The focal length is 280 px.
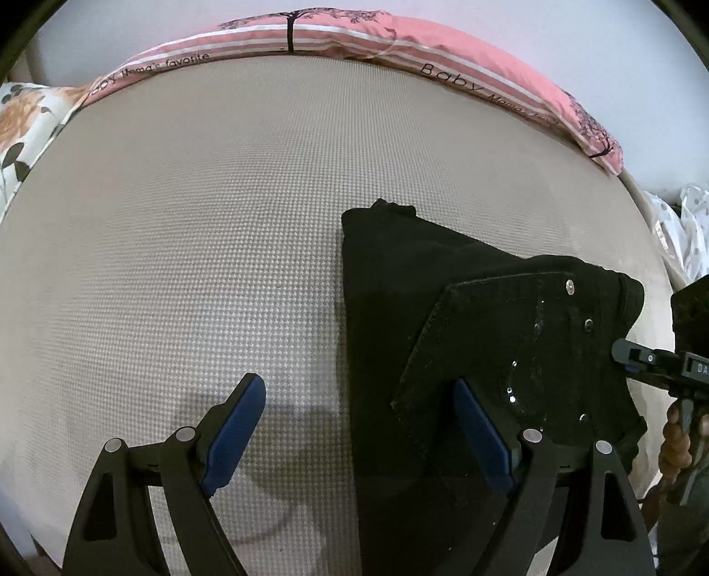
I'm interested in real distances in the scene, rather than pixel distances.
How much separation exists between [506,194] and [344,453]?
26.2 cm

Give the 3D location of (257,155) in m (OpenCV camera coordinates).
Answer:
(-0.078, -0.107, 0.196)

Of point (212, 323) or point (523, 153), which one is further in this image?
point (523, 153)

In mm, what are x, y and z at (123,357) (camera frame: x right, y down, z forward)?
(-135, 39, 118)

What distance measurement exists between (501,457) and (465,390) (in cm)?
3.9

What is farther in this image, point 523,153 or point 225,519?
point 523,153

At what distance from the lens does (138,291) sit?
13.8cm

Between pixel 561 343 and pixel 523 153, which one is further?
pixel 523 153

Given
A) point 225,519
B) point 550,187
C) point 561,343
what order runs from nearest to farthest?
point 225,519, point 561,343, point 550,187

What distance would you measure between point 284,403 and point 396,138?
0.24m

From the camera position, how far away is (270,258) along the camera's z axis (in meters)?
0.16

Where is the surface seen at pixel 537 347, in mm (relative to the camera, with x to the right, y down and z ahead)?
(98, 31, 124)

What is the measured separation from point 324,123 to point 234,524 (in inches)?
12.00

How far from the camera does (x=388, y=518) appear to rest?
0.305ft

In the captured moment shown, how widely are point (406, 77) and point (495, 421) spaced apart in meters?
0.41

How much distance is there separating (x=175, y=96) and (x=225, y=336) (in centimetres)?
30.7

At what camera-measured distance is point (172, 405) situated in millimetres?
116

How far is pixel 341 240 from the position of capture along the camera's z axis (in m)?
0.18

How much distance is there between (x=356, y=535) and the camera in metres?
0.10

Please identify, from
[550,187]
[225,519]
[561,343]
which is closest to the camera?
[225,519]

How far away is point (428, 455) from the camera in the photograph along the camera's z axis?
0.10m

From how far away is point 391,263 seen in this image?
146 millimetres

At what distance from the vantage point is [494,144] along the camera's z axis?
274 millimetres
